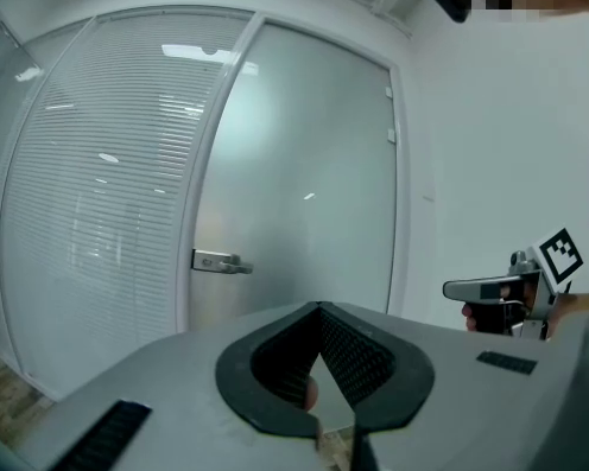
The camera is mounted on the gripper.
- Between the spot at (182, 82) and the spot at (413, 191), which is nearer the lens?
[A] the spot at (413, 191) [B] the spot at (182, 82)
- B
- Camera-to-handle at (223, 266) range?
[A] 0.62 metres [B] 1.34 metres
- A
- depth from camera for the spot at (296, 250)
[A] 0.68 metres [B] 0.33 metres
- A
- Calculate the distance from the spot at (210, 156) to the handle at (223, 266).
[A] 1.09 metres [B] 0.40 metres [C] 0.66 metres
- B
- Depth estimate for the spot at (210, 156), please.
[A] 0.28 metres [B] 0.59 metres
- B
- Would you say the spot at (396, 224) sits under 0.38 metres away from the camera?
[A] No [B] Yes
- A
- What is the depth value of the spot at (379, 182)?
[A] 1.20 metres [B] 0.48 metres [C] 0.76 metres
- C
